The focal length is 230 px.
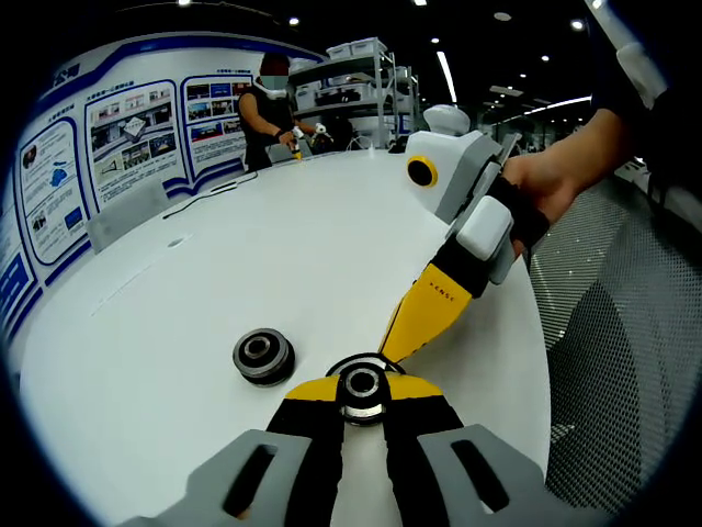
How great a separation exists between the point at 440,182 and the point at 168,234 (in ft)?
1.989

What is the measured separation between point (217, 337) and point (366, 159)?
106.1 cm

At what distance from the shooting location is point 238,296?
8.68 inches

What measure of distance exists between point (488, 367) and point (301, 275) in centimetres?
20.0

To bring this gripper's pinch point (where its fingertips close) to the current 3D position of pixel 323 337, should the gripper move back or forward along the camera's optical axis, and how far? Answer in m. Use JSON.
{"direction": "forward", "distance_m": 0.057}

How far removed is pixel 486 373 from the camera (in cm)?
13.1

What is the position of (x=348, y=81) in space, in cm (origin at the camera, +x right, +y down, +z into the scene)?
(-15.5, -310.2, 292.7)

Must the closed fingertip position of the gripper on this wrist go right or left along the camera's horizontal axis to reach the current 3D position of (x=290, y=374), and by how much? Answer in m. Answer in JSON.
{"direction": "left", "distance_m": 0.050}

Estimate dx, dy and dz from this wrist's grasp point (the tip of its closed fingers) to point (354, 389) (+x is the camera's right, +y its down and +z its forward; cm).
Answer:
(-0.5, 0.6, -0.2)

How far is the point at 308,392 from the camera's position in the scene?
0.291 ft

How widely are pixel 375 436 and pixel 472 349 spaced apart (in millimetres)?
93

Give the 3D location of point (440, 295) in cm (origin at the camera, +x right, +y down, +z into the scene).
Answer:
(4.0, 1.3, 10.7)

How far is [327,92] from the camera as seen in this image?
203.5 centimetres

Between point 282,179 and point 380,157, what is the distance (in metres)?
0.558

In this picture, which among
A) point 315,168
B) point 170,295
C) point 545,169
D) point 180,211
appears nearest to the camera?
point 545,169

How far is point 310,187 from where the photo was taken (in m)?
0.604

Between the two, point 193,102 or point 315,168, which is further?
point 193,102

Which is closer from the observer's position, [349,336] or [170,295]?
[349,336]

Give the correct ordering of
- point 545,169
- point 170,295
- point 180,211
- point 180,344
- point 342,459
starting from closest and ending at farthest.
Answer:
point 342,459 < point 545,169 < point 180,344 < point 170,295 < point 180,211

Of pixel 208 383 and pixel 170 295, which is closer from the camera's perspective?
pixel 208 383

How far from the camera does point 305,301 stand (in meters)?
0.211

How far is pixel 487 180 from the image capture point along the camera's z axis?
4.63 inches

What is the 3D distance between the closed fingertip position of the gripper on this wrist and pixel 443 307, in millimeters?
56

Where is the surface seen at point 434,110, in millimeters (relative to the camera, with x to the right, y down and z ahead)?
(62, -127, 146)

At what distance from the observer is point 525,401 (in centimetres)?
10.5

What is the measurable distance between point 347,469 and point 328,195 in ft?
1.640

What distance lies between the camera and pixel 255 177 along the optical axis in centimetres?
93.8
